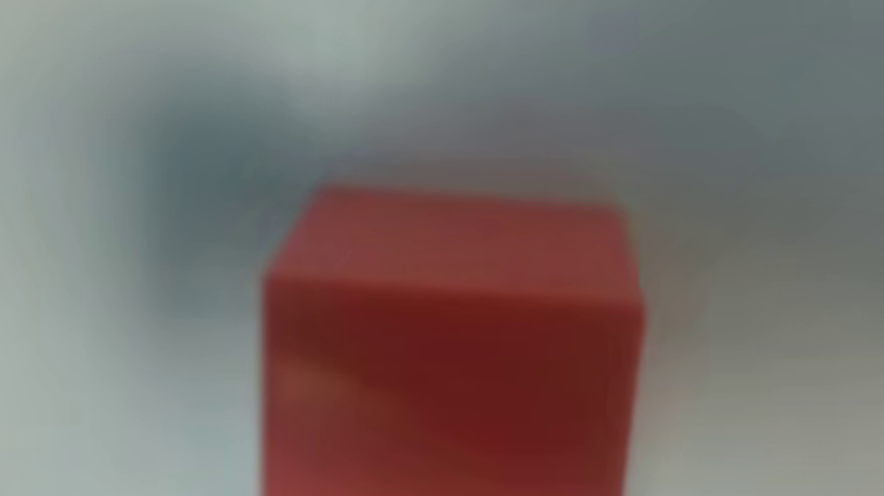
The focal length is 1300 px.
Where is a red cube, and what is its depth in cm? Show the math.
Location: (453, 384)
Edge pixels: (265, 392), (628, 420)
Size in pixels = sqrt((628 - 265)**2 + (420 - 392)**2) = 364 px
Actual size ~ 4.1 cm
Distance = focal length * actual size / size in pixels = 1300 * 4.1 / 364 = 14.6 cm
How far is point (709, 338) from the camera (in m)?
0.183
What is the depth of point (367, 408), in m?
0.149
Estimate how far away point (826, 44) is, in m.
0.169
